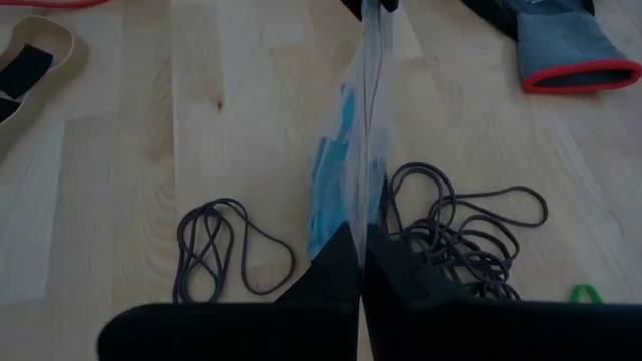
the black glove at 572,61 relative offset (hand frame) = Right by 17.9 cm, up by 5.6 cm, forward by 16.8 cm.
